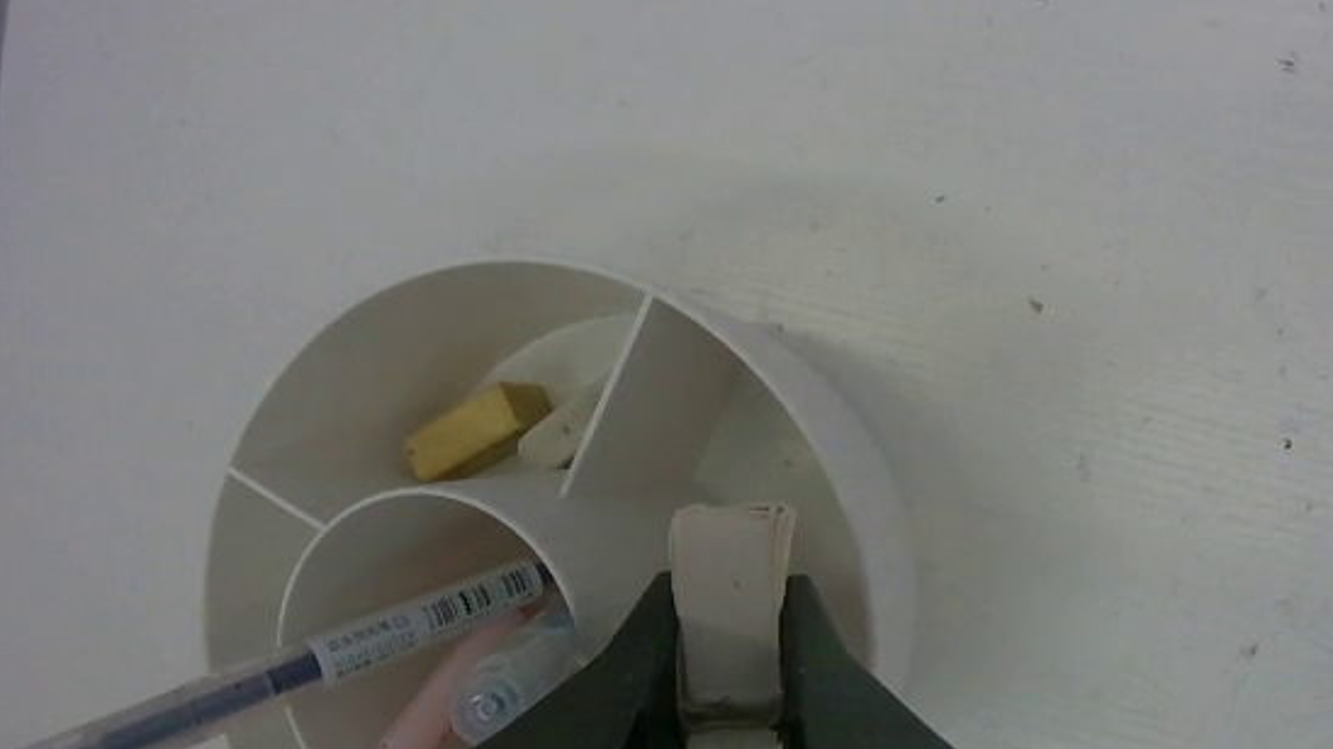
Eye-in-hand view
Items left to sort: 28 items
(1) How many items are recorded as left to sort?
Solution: There are 28 items left to sort.
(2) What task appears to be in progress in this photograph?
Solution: Moving small items at a desk organiser
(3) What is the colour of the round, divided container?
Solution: The round, divided container is white.
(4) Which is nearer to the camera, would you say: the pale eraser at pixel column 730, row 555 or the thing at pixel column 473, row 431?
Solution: The pale eraser.
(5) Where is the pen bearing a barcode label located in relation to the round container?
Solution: The pen with the barcode label is resting in the inner circular compartment of the container.
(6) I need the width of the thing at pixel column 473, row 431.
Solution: 1.7 cm.
